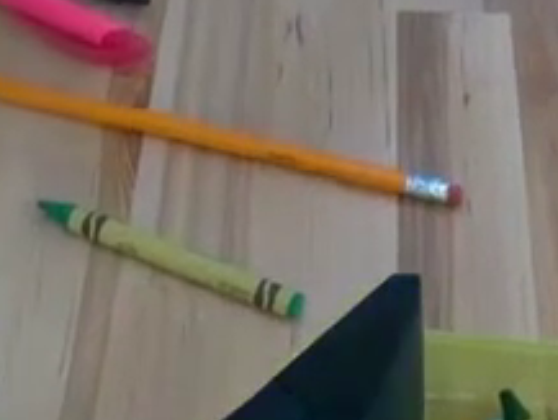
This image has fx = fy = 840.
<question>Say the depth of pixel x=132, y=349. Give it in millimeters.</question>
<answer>About 270mm.</answer>
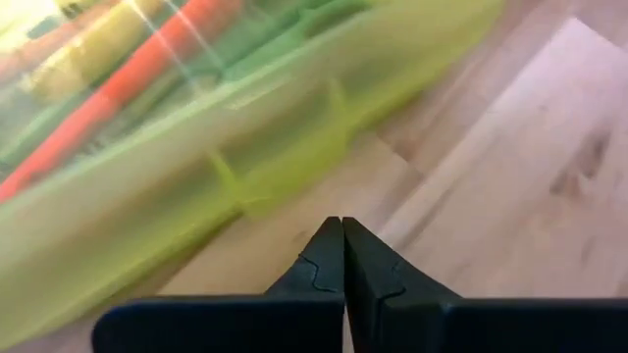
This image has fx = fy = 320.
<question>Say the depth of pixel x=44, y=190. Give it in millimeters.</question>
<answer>About 105mm.</answer>
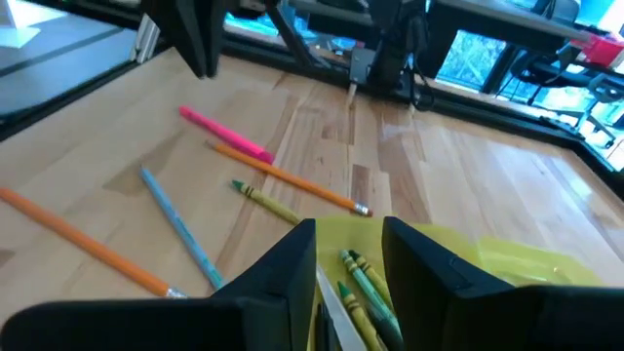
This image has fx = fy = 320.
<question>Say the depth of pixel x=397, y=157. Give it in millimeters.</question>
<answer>About 418mm.</answer>
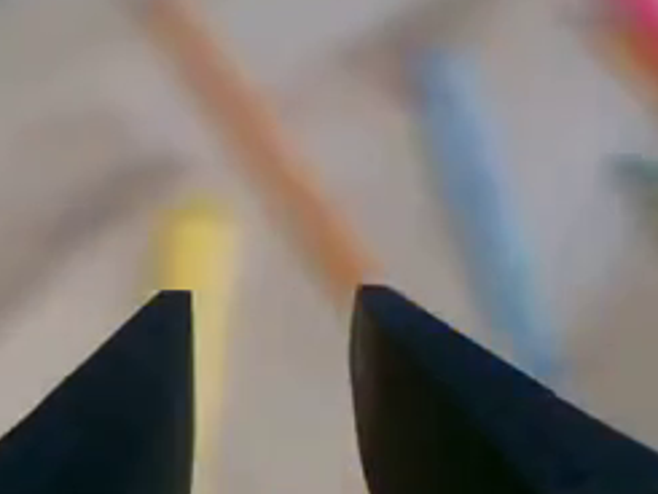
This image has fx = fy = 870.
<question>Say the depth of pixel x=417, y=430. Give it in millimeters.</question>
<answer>About 83mm.</answer>
